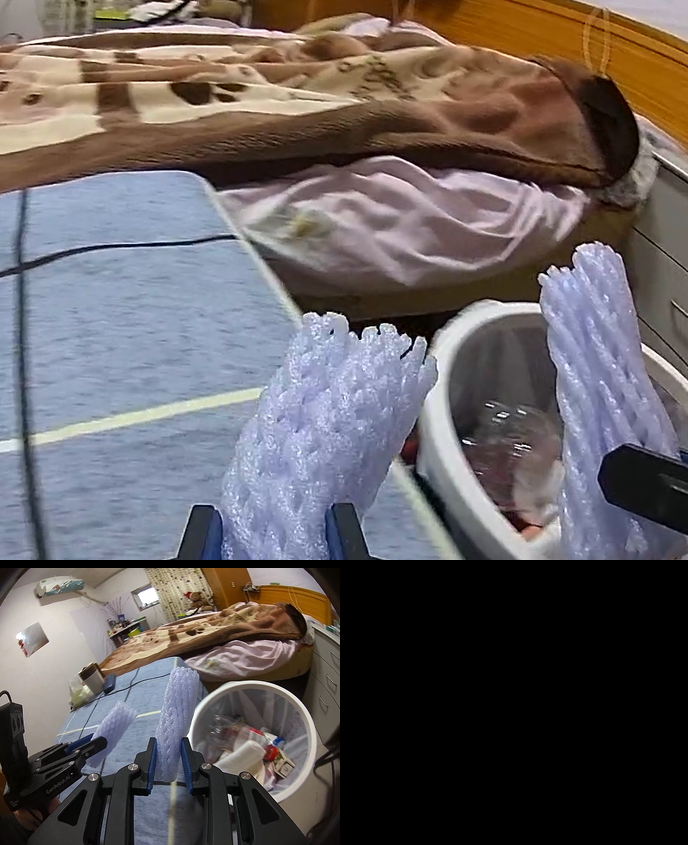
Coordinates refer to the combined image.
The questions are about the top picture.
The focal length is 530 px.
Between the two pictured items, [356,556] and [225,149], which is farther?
[225,149]

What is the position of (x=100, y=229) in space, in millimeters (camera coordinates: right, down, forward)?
(-179, -43, 366)

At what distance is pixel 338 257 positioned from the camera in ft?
2.061

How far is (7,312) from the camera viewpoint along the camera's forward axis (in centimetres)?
27.5

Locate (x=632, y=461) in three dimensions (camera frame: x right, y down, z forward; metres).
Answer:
(0.090, 0.050, 0.137)

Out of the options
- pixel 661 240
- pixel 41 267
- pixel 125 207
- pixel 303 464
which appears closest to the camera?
pixel 303 464

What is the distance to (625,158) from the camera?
0.829m

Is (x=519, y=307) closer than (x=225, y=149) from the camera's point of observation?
Yes

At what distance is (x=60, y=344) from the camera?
260 mm

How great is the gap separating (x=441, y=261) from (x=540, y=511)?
43.4 cm

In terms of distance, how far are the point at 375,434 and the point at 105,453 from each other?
0.145 metres

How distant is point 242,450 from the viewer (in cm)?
12.2

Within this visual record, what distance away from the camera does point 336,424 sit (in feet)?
0.406

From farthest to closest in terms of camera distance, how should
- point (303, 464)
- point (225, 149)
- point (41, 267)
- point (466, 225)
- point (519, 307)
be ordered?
1. point (466, 225)
2. point (225, 149)
3. point (519, 307)
4. point (41, 267)
5. point (303, 464)

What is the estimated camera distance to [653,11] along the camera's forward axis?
1.172 m

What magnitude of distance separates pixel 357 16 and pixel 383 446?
207.2 cm

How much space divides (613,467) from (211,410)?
0.180 m

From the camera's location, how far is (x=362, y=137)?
689 mm

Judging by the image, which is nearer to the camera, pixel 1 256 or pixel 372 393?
pixel 372 393

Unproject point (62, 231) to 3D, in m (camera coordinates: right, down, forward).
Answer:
(-0.207, -0.044, 0.354)

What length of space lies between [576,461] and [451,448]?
0.094 metres

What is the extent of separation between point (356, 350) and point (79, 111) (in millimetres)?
823

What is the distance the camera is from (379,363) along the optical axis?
5.52 inches
